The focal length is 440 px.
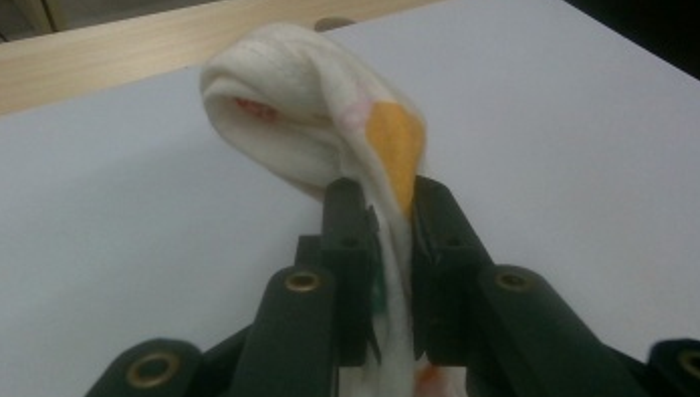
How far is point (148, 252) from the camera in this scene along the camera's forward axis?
0.199 meters

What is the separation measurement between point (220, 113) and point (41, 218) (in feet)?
0.456

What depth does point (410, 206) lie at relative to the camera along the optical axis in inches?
3.76

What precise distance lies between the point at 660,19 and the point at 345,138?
73.3cm

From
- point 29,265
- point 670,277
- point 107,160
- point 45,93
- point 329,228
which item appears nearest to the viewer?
point 329,228

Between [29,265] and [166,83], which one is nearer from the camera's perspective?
[29,265]

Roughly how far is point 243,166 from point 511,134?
0.604 feet

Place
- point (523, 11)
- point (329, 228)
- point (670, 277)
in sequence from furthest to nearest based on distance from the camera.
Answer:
point (523, 11) > point (670, 277) > point (329, 228)

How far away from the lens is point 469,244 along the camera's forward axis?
0.261 ft

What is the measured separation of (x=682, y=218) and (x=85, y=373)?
341mm

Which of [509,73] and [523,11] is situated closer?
[509,73]

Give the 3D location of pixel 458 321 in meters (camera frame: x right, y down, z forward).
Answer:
(0.019, 0.022, 0.078)

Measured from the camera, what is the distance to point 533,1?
0.450m

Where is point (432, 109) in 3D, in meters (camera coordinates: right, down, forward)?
(0.057, -0.062, 0.304)

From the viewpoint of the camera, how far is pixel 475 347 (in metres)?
0.074

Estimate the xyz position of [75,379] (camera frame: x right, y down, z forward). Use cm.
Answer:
(-10.3, 6.8, 16.3)

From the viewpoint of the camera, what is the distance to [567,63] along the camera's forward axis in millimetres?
381

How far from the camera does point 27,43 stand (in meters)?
0.296

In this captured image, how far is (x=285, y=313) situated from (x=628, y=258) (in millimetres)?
255

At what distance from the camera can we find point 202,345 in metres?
0.180

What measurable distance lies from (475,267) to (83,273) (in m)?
0.178

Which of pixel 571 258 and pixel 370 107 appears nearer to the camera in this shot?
pixel 370 107

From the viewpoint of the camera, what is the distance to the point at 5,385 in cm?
15.8
